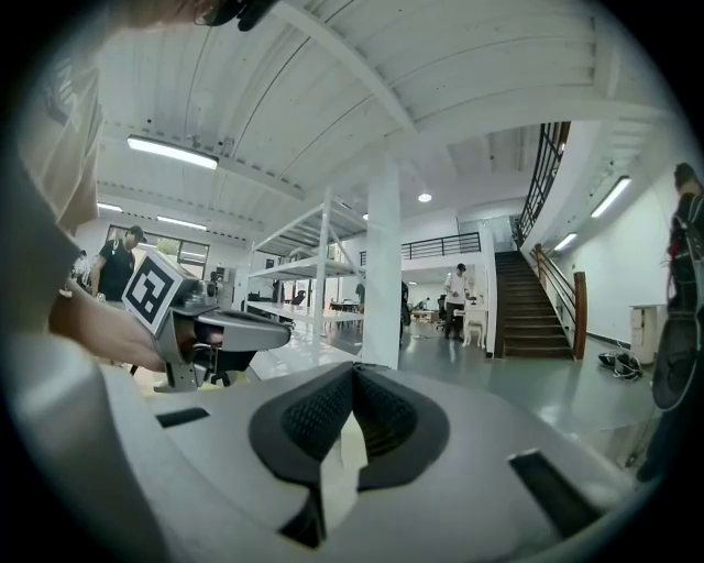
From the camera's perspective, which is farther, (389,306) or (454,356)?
(454,356)

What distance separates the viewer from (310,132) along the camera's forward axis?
146.4 cm

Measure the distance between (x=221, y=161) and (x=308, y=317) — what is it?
2331mm

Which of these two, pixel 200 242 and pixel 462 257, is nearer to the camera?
pixel 200 242

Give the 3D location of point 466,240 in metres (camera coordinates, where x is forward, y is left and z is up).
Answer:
(5.908, -4.643, 1.438)

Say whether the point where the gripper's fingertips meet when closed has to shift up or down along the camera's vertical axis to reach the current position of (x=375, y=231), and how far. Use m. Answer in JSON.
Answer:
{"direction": "up", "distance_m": 0.446}

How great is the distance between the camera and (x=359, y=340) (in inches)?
139.17

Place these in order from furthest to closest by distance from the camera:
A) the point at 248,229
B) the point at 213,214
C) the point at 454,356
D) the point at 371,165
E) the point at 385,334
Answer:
1. the point at 248,229
2. the point at 213,214
3. the point at 454,356
4. the point at 371,165
5. the point at 385,334

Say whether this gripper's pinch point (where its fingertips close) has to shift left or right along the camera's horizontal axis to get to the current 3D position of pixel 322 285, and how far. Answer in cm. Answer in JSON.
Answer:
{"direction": "left", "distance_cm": 19.7}

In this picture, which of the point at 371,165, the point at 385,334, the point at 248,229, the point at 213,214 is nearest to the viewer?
the point at 385,334

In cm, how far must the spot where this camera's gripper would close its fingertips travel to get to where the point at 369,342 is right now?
131.1

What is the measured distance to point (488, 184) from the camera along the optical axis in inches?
177.61

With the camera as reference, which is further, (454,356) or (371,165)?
(454,356)

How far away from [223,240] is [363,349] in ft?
16.566

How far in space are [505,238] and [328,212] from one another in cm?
726.1

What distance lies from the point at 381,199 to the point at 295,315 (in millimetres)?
1270

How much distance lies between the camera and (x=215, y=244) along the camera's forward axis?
3924 millimetres

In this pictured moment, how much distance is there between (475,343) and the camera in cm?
288.4

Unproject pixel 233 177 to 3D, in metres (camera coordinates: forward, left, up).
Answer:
(2.066, 1.888, 1.555)

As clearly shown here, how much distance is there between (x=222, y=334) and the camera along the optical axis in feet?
0.462

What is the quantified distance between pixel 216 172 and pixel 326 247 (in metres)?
2.470

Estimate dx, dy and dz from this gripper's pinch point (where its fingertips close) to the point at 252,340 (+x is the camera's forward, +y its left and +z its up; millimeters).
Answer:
(50, 101, -17)

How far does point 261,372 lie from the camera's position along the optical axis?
1.780 m

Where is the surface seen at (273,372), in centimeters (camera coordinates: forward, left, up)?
(183.1, 101.9, -124.1)

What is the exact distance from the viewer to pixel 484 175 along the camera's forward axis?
4242 millimetres

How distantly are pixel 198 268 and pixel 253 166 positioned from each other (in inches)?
141.14

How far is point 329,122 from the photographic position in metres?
1.348
